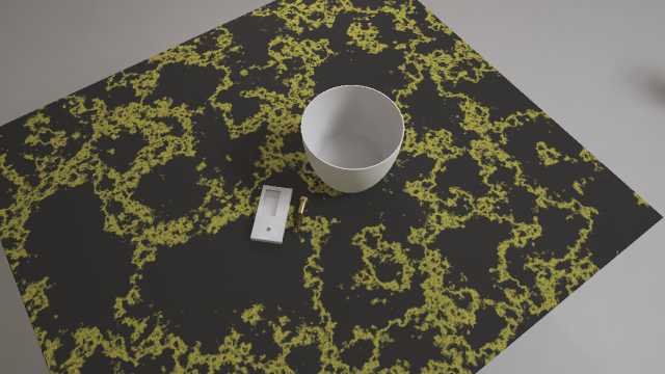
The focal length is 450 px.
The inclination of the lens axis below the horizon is 62 deg.
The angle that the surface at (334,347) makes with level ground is 0 deg.
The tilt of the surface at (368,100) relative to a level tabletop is 86 deg.
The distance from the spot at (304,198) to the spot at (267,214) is 5.6 cm.
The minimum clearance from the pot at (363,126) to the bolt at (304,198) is 3.2 cm.
